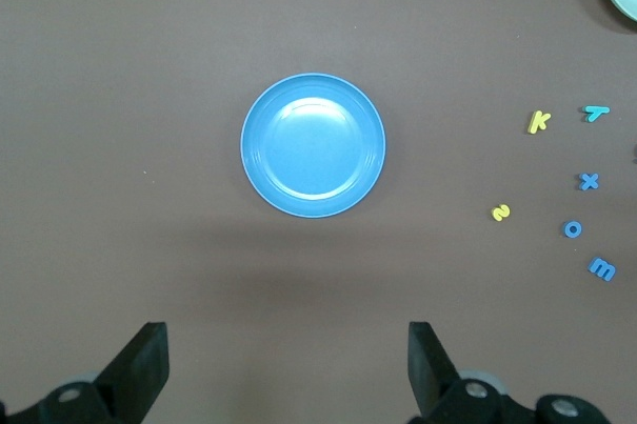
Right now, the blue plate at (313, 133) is 0.427 m from the gripper tips.
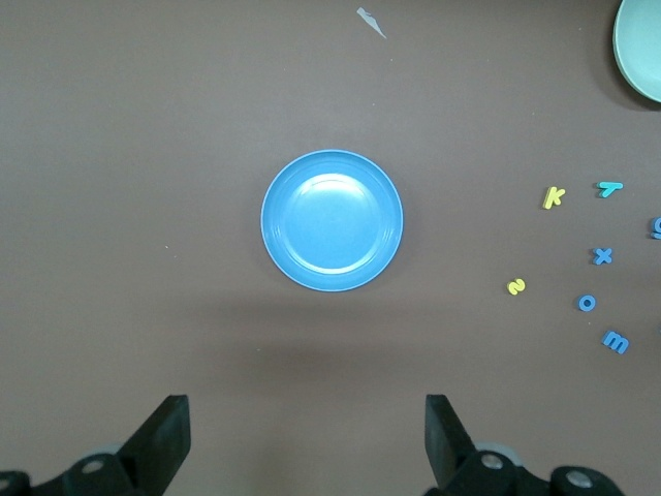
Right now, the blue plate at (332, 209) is 0.426 m from the gripper tips.
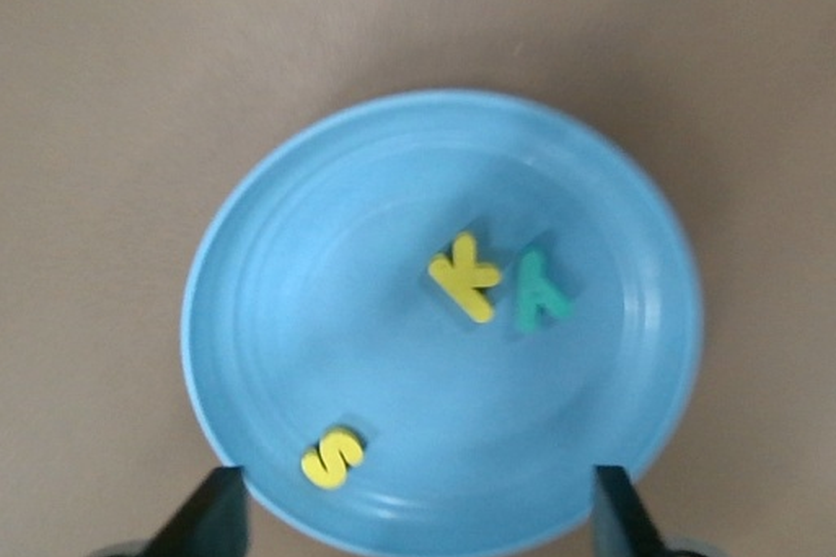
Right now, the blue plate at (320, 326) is 0.104 m from the gripper tips.
